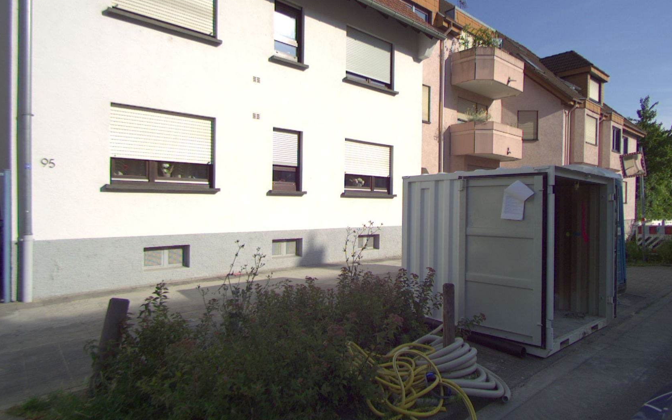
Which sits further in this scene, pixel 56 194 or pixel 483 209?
pixel 56 194

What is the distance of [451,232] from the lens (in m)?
4.95

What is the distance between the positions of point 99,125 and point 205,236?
8.21 ft

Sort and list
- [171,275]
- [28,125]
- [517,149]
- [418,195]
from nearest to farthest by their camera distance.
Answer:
[418,195] → [28,125] → [171,275] → [517,149]

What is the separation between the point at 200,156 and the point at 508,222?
5.60 metres

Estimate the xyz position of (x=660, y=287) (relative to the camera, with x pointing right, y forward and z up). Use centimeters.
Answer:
(627, 776, -144)

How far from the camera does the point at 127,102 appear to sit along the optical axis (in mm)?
6643

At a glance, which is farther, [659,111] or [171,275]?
[659,111]

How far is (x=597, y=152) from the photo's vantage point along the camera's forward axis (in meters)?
20.0

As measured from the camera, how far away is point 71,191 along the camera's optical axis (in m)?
6.16

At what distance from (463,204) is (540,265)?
227cm

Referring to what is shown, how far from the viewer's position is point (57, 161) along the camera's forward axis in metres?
6.03

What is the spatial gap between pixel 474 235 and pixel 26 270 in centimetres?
615

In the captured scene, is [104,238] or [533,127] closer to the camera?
[104,238]

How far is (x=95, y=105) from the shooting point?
20.8 feet

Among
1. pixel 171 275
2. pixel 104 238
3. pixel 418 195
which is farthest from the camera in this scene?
pixel 171 275

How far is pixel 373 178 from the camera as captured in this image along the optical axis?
13.0 m

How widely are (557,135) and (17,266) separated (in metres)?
20.2

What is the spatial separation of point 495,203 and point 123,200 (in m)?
5.74

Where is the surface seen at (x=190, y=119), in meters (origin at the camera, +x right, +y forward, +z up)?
(-2.69, 7.42, 1.61)

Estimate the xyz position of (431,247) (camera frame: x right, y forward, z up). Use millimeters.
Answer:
(1225, 5133, -460)

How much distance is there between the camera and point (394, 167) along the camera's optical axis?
11046 mm

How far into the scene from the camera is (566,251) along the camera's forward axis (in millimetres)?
5693
